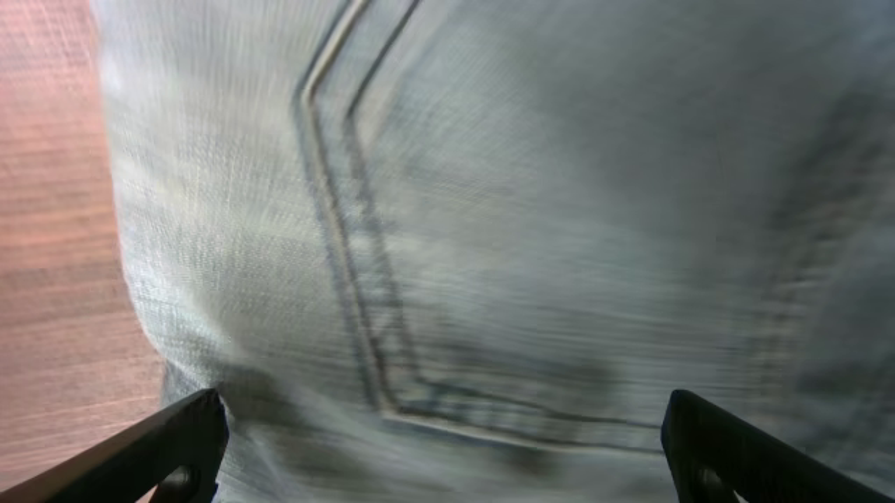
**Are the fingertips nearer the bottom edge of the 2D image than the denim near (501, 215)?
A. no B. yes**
B.

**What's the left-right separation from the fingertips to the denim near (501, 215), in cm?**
1.4 centimeters right

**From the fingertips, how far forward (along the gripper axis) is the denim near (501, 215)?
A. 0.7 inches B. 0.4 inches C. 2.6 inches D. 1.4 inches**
D.

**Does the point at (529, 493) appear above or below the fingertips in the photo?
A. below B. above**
A.

